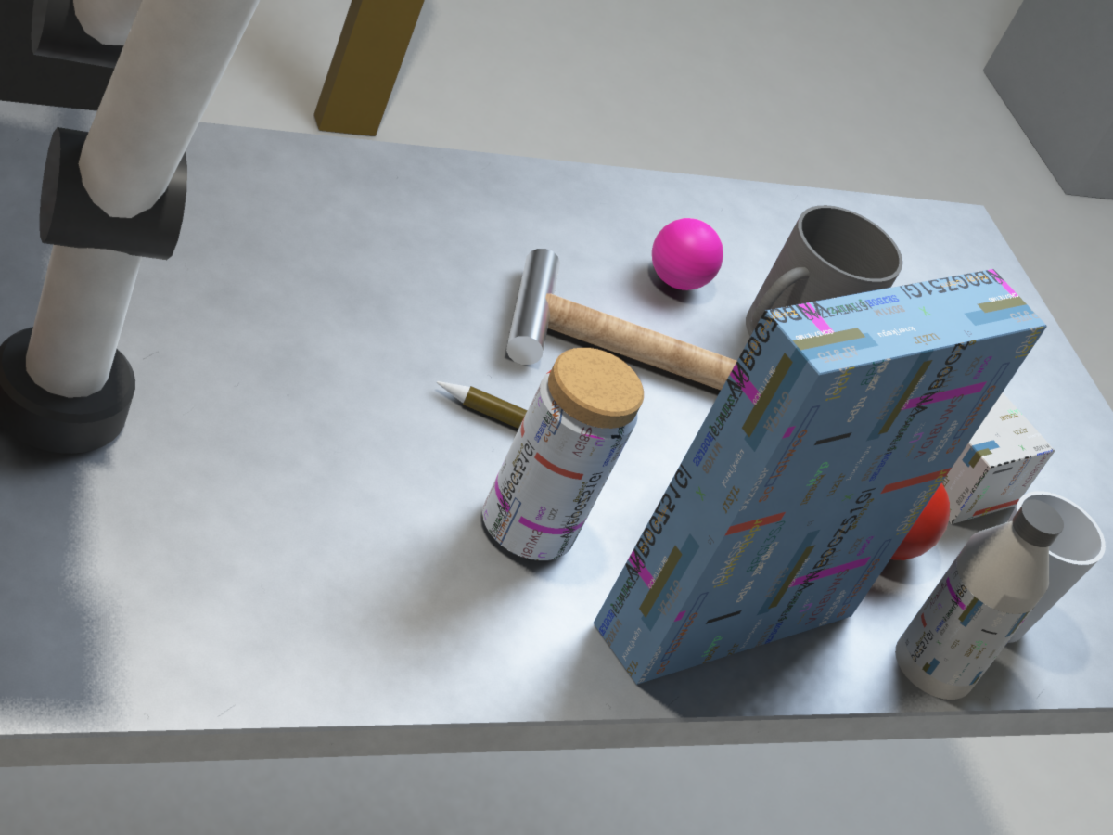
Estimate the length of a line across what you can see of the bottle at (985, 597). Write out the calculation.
Actual size ≈ 5.9 cm
Edge pixels: (947, 570), (1021, 623)
Size in the image = √((1021 - 947)² + (623 - 570)²) = 91 px
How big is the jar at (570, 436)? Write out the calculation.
Actual size ≈ 14.8 cm
Edge pixels: (513, 552), (612, 355)
Size in the image = √((612 - 513)² + (552 - 355)²) = 220 px
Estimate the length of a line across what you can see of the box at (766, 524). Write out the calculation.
Actual size ≈ 30.5 cm
Edge pixels: (665, 674), (931, 280)
Size in the image = √((931 - 665)² + (674 - 280)²) = 475 px
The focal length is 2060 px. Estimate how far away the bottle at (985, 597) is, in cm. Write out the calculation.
Depth = focal length · actual size / size in the image = 2060 · 5.9 / 91 = 133.6 cm
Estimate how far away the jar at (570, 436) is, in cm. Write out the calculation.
Depth = focal length · actual size / size in the image = 2060 · 14.8 / 220 = 138.6 cm
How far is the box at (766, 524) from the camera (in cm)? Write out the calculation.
Depth = focal length · actual size / size in the image = 2060 · 30.5 / 475 = 132.3 cm
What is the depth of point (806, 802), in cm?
239.4
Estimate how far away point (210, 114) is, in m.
2.942
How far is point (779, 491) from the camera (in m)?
1.220
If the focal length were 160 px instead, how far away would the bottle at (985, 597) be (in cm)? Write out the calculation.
Depth = focal length · actual size / size in the image = 160 · 5.9 / 91 = 10.4 cm
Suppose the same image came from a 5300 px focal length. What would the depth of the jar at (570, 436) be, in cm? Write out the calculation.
Depth = focal length · actual size / size in the image = 5300 · 14.8 / 220 = 356.5 cm
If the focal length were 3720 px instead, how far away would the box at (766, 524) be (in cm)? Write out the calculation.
Depth = focal length · actual size / size in the image = 3720 · 30.5 / 475 = 238.9 cm
